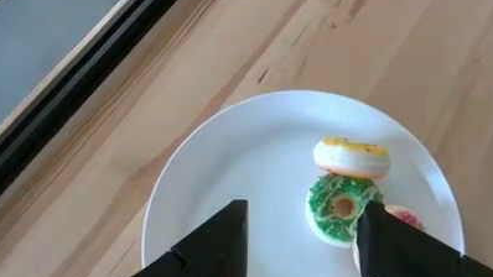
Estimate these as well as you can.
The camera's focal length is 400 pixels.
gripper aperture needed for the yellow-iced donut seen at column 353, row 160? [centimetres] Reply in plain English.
The real-world width of the yellow-iced donut seen at column 353, row 160 is close to 2.2 centimetres.

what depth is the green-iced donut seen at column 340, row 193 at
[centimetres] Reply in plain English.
In this image, the depth of the green-iced donut seen at column 340, row 193 is roughly 26.7 centimetres.

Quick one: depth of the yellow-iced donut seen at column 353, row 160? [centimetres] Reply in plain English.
The yellow-iced donut seen at column 353, row 160 lies at roughly 25.9 centimetres from the camera.

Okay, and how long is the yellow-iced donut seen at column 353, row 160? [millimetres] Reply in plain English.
The estimated length of the yellow-iced donut seen at column 353, row 160 is 50 millimetres.

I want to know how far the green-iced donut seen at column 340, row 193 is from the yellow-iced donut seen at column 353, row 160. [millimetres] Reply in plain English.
The 3D distance between the green-iced donut seen at column 340, row 193 and the yellow-iced donut seen at column 353, row 160 comes to 25 millimetres.

